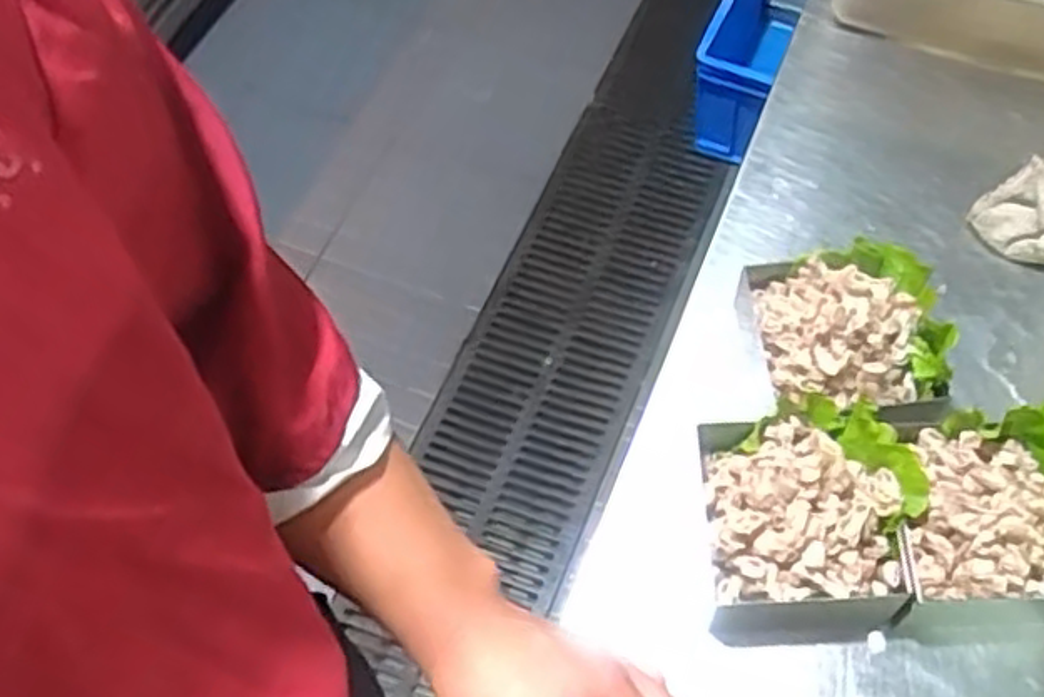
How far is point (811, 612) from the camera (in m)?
0.586
